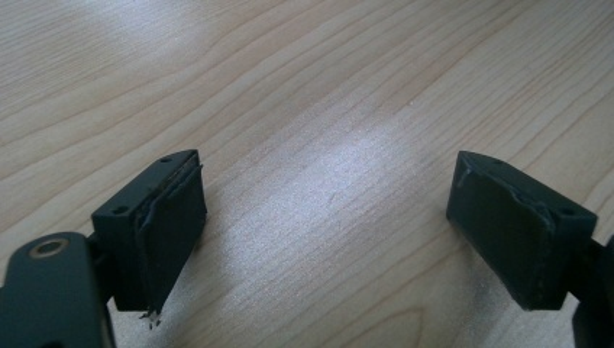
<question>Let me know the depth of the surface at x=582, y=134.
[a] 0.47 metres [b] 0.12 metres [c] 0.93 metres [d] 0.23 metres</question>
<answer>b</answer>
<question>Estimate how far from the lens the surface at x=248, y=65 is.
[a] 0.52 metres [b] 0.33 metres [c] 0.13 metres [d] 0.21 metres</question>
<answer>c</answer>
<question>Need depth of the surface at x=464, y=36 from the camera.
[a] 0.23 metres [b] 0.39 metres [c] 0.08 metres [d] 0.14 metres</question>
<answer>d</answer>
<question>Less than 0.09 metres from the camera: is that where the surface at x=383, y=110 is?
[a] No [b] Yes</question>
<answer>a</answer>
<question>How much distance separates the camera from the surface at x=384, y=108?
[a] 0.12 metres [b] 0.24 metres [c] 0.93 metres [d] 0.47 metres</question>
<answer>a</answer>
